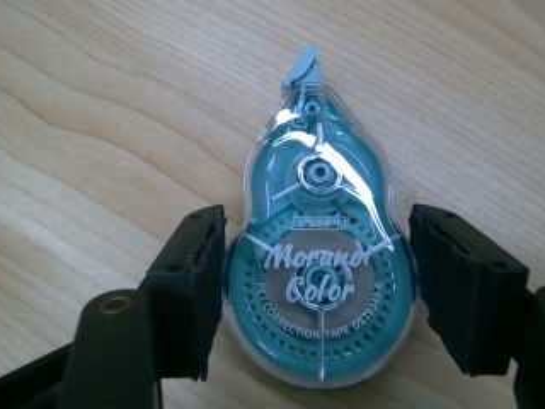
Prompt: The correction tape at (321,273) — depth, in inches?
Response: I'd say 3.3 inches.

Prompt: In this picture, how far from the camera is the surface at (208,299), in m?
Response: Depth: 0.078 metres.

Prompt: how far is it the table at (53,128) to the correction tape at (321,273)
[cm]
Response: Best guess: 10.6 centimetres.

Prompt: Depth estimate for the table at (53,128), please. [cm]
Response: Roughly 12.9 centimetres from the viewpoint.

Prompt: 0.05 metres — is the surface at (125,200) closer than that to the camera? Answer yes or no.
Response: No

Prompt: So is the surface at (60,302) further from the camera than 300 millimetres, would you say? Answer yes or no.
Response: No

